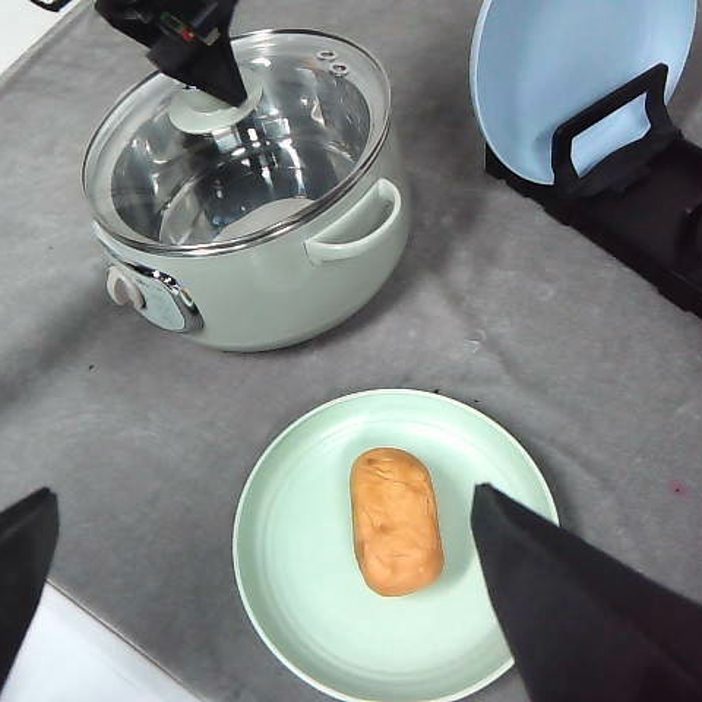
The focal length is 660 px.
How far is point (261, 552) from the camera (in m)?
0.437
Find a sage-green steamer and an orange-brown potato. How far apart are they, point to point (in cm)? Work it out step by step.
Sage-green steamer: at (268, 293), depth ≈ 45.5 cm
Orange-brown potato: at (394, 519), depth ≈ 39.0 cm
Difference in the image plane ≈ 15.7 cm
Depth difference = 45.5 - 39.0 = 6.5 cm
Total distance = √(difference in the image plane² + depth difference²) = √(15.7² + 6.5²) = 17.0 cm
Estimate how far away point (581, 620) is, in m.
0.090
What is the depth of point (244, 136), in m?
0.565
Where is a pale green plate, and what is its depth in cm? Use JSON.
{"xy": [299, 587], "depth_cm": 42.3}
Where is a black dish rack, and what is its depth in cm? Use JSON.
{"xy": [664, 234], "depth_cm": 49.1}
